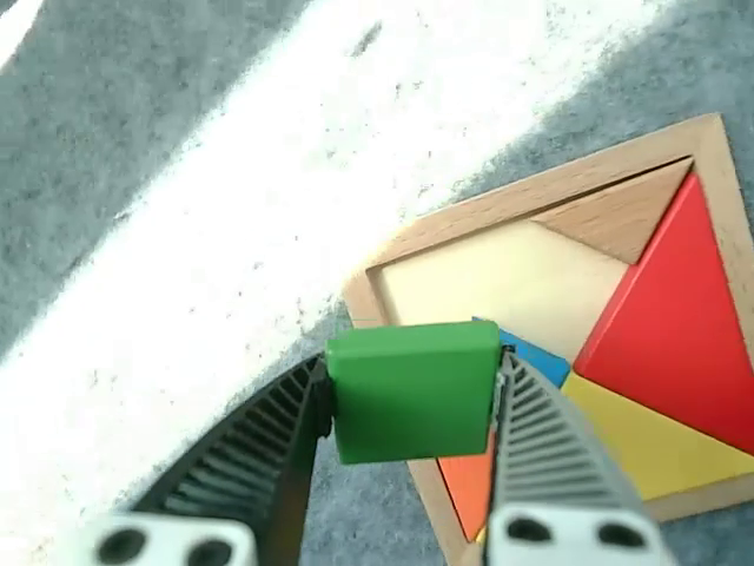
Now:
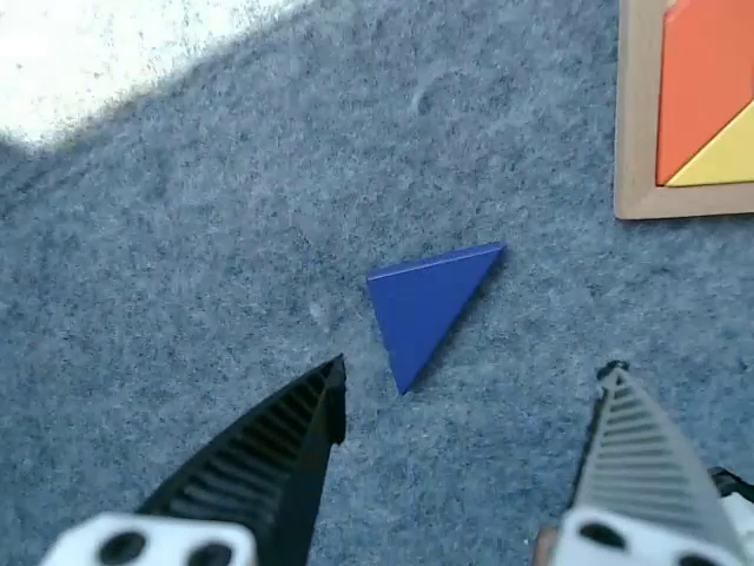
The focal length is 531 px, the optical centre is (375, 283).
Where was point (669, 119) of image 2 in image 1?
[456, 490]
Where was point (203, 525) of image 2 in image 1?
on the gripper
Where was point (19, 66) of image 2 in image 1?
out of view
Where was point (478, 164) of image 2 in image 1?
[325, 536]
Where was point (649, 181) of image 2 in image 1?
[462, 540]
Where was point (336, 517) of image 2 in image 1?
out of view
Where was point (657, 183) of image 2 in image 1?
[468, 541]
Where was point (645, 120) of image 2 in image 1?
[437, 494]
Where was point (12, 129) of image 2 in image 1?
out of view
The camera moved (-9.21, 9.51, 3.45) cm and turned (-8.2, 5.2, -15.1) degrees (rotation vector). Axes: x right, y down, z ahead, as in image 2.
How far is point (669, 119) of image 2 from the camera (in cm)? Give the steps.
In image 1: (456, 490)
Lens distortion: small
With the camera's turn undone = (456, 490) rotated by (8.2, -5.2, 15.1) degrees = (361, 413)
Disparity in x = 361 − 669 = -308 px
Pixels from centre = 361 − 375 = -14 px
Depth = (focal length × move right − pixels from centre × move ahead) ÷ disparity = (531 × (-9.21) − (-14) × 3.45) ÷ (-308) = (-4890.51 − (-48.3)) ÷ (-308) = -4842.21 ÷ (-308) = 15.7 cm
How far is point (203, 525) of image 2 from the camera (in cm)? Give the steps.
In image 1: it moves with the camera, so can't triangulate
Estimated depth ≈ 7.5 cm
